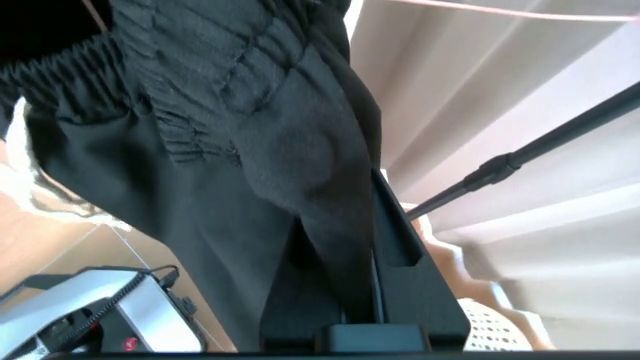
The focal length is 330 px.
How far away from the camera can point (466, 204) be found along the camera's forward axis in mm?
969

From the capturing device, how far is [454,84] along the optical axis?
29.51 inches

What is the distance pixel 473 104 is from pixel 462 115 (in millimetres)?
46

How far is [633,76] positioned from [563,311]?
0.81m

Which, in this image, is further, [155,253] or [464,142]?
[155,253]

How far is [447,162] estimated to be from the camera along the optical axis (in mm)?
830

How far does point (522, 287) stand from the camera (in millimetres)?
1022

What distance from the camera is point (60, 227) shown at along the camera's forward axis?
3.351 ft

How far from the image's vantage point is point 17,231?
1.00 m

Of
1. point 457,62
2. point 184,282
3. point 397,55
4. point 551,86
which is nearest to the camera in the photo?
point 551,86

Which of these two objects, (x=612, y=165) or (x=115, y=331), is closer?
(x=612, y=165)

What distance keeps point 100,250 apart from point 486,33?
3.985 feet

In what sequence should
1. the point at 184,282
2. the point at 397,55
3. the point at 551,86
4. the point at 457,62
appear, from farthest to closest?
the point at 184,282 → the point at 397,55 → the point at 457,62 → the point at 551,86

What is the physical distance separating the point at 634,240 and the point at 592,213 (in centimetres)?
8.1

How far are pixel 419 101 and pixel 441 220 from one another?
0.48 metres

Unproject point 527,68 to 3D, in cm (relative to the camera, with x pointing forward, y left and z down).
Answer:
(55.9, -36.9, -19.4)

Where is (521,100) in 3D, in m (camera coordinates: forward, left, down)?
(0.576, -0.369, -0.141)

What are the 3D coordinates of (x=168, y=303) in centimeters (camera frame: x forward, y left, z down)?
(80.3, 37.6, 31.5)

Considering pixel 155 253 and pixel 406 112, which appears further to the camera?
pixel 155 253

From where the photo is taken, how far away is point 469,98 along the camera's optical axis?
0.72 metres

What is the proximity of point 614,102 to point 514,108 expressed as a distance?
0.34 m

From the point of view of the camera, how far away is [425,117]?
883 millimetres

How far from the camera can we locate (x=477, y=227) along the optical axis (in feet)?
3.14
